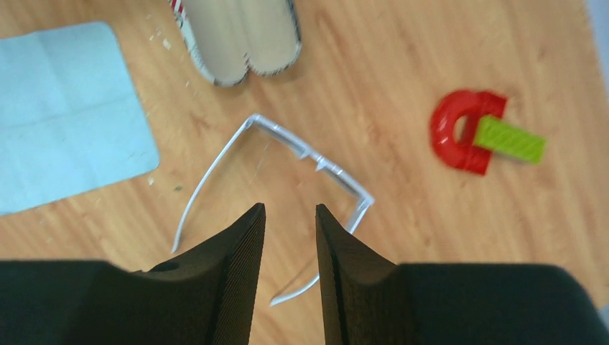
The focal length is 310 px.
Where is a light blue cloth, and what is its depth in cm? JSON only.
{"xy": [77, 140], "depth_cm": 26.7}
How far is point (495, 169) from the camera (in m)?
0.389
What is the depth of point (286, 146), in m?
0.317
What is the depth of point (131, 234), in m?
0.286
